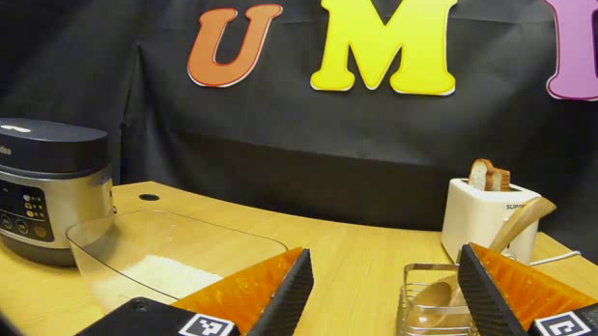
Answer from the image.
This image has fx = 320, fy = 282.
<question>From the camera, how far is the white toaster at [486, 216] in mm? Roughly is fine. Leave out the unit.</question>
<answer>364</answer>
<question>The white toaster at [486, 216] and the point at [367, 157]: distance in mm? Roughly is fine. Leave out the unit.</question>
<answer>301</answer>
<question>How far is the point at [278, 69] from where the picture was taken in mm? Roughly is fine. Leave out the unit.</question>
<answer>705</answer>
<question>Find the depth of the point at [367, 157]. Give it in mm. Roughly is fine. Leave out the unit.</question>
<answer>621</answer>
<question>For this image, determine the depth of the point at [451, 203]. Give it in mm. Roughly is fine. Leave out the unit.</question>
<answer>502</answer>
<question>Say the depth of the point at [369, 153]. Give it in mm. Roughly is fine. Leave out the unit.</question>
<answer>618</answer>
